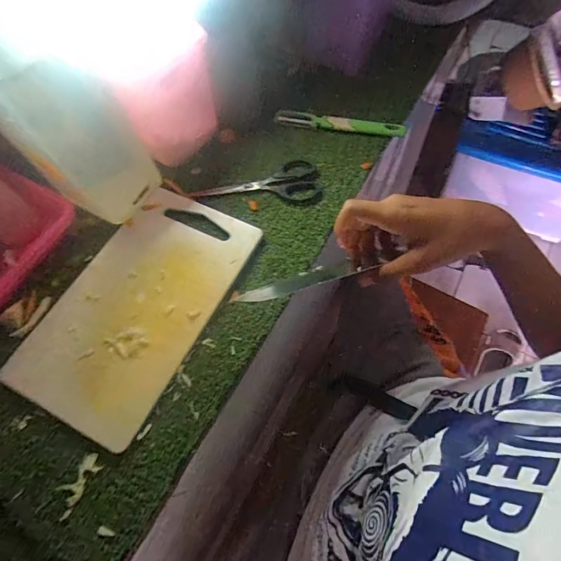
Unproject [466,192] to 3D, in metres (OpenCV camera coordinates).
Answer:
(0.778, -0.370, 1.444)

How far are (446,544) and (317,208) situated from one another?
32.6 cm

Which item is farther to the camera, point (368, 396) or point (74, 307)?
point (368, 396)

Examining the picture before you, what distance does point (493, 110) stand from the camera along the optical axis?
50.61 inches

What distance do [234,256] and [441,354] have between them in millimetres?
360

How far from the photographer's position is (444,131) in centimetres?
129.4

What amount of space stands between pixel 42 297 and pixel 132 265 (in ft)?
0.316

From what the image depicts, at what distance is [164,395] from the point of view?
0.347 metres

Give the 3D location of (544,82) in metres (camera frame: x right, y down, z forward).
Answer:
(0.921, -0.692, 1.168)

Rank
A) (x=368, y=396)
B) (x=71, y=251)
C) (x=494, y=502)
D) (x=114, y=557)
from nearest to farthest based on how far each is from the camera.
(x=494, y=502) < (x=114, y=557) < (x=71, y=251) < (x=368, y=396)

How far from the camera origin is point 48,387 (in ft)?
1.156

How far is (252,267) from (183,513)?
49.6 cm

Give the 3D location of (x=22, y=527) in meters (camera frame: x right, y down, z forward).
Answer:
(-0.203, 0.195, 0.316)

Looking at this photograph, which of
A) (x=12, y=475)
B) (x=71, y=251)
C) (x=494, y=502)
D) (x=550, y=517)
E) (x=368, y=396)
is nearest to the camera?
(x=550, y=517)

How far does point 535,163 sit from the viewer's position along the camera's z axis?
1247mm

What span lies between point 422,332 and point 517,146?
113.4 cm

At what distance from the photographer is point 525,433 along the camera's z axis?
8.49 inches

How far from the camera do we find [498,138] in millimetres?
1295

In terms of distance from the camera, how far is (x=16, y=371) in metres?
0.366

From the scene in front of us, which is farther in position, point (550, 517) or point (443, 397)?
point (443, 397)

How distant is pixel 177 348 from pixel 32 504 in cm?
16.0

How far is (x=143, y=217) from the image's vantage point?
1.410 ft

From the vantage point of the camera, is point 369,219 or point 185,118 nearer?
point 369,219
